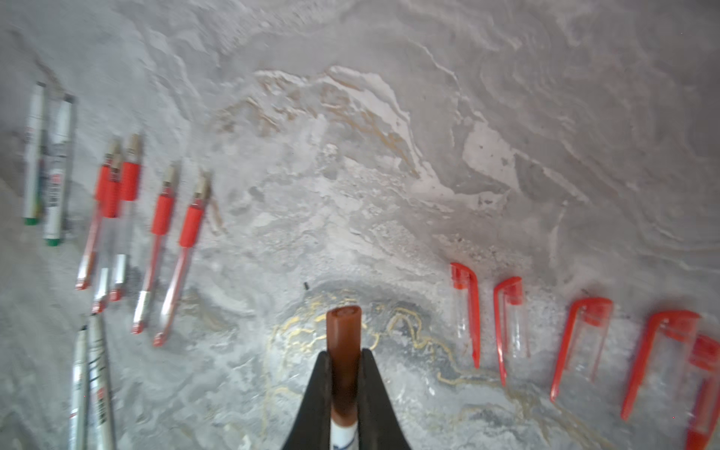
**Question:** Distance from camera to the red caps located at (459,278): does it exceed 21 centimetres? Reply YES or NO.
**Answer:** NO

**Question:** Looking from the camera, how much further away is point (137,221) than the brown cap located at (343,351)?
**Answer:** Along the optical axis, point (137,221) is offset behind the brown cap located at (343,351) by 12.9 centimetres.

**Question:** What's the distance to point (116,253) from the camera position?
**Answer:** From where the picture was taken, point (116,253) is about 22.3 centimetres away.

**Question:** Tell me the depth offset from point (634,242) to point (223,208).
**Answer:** Compared with point (634,242), point (223,208) is farther from the lens by 7.2 centimetres.

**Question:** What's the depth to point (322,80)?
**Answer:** In camera coordinates, point (322,80) has a depth of 15.6 centimetres.

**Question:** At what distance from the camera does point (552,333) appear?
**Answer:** Point (552,333) lies at roughly 12.3 centimetres from the camera.

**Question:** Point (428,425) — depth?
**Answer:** Point (428,425) sits 14.3 centimetres from the camera.

